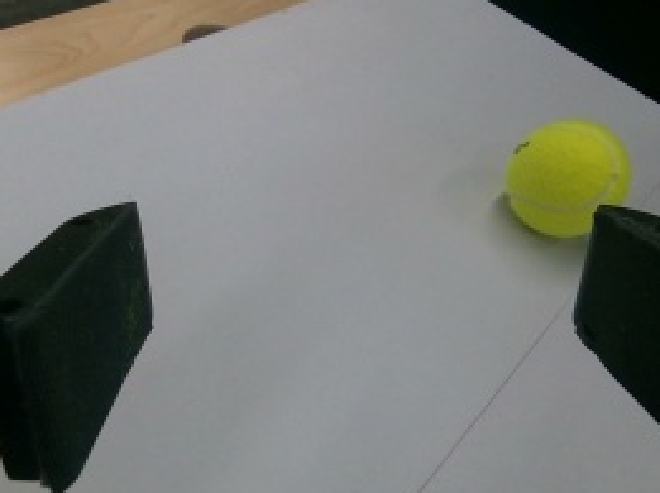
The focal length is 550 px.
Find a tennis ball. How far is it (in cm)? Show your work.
Pixel: (567, 163)
Edge pixels: (507, 179), (630, 179)
Size in pixels = 630 − 507 = 123 px
True size ≈ 6.4 cm
Depth = focal length × true size / size in pixels = 550 × 6.4 / 123 = 28.6 cm
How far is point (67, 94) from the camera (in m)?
0.324
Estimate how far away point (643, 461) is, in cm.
25.5
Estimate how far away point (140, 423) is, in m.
0.217
